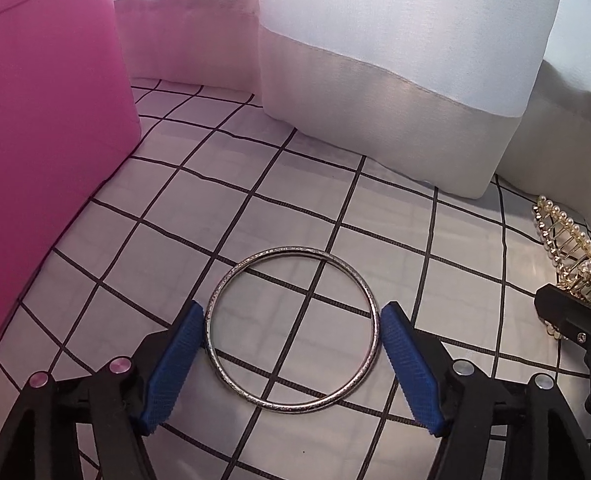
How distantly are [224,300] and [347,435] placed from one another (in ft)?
0.249

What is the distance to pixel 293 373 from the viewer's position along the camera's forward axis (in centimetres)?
11.2

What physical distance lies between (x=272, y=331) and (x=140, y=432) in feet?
0.232

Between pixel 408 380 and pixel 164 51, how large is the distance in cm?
26.8

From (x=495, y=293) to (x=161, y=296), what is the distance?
0.162 metres

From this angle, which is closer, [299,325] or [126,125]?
[299,325]

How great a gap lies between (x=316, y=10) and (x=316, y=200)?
0.096 m

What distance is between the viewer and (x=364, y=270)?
13.7cm

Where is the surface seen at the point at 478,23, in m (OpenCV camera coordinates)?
(0.066, -0.077, 0.074)

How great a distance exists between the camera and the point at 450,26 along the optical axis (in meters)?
0.081

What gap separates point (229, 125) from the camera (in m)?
0.189

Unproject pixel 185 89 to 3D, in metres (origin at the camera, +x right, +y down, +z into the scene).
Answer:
(-0.090, -0.122, 0.216)

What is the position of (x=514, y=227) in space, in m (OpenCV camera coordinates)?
(0.135, -0.007, 0.152)

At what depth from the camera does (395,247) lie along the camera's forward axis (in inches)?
5.64

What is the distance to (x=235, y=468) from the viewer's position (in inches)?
3.57

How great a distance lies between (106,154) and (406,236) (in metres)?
0.175

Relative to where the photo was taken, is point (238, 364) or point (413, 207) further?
point (413, 207)

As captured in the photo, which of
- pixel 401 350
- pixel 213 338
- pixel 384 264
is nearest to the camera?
pixel 401 350

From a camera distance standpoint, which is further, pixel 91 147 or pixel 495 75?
pixel 91 147

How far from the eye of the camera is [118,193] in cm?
15.5

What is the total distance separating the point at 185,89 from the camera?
0.709 ft

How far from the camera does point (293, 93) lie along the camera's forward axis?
6.33 inches

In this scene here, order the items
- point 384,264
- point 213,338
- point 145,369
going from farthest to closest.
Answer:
1. point 384,264
2. point 213,338
3. point 145,369
